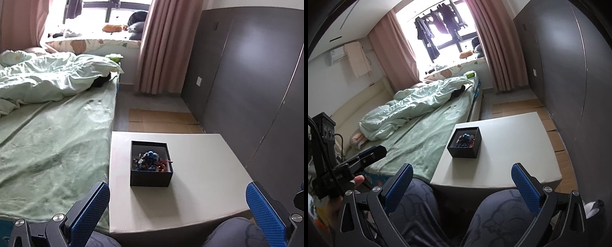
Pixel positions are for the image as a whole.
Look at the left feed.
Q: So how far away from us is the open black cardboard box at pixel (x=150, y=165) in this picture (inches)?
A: 16.6
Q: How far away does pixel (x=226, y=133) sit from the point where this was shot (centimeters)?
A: 109.7
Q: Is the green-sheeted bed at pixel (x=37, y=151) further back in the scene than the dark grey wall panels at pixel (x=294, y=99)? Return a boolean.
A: false
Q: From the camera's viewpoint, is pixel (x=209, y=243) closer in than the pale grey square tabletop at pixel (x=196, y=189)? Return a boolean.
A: true
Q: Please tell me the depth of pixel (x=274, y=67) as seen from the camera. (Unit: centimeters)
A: 66.1
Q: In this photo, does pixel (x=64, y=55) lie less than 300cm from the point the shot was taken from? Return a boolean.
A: true
